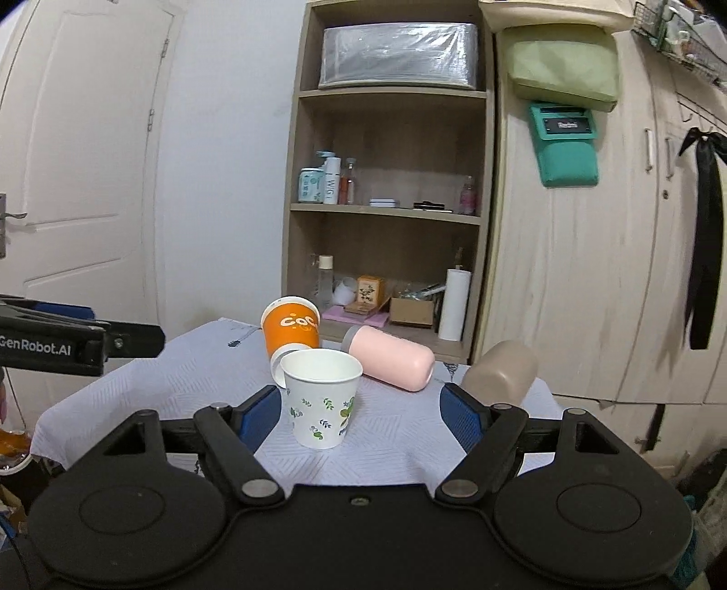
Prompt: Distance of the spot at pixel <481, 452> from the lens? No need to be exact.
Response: Estimated at 7 cm.

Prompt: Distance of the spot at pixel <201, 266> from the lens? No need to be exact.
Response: Estimated at 133 cm.

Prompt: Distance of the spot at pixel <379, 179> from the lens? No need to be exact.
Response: Estimated at 99 cm.

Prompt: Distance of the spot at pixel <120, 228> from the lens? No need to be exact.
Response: Estimated at 111 cm.

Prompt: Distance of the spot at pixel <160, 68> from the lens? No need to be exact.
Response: Estimated at 101 cm.

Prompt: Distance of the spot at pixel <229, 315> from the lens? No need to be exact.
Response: Estimated at 136 cm.

